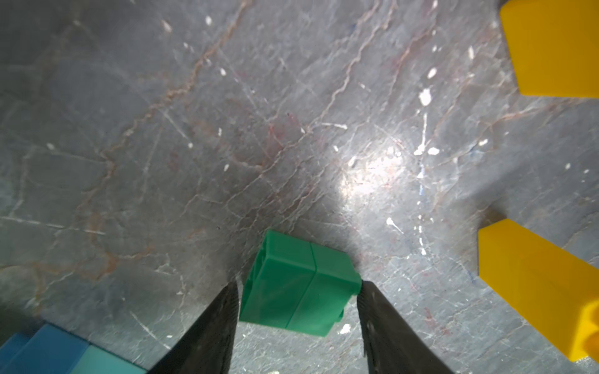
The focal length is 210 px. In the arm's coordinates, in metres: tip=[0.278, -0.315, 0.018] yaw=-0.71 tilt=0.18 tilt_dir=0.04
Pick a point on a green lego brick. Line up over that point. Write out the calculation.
Green lego brick: pixel (298, 284)
Spot straight below the gripper: (299, 297)
Error right in the picture ≈ -0.002 m
Error up in the picture ≈ 0.021 m
Picture right, in the arm's axes = (cos(yaw), sin(yaw)) = (cos(-0.71), sin(-0.71)) = (0.758, -0.652)
Picture up, in the arm's axes = (-sin(yaw), cos(yaw)) = (0.652, 0.758)
Move = error right × picture right + error up × picture up = -0.002 × (0.758, -0.652) + 0.021 × (0.652, 0.758) = (0.012, 0.017) m
Goal = tip + move = (0.278, -0.315) + (0.012, 0.017) = (0.290, -0.298) m
Distance to move = √(0.012² + 0.017²) = 0.021 m
Lined up already (within 0.02 m)? 0.021 ≥ 0.02, so no
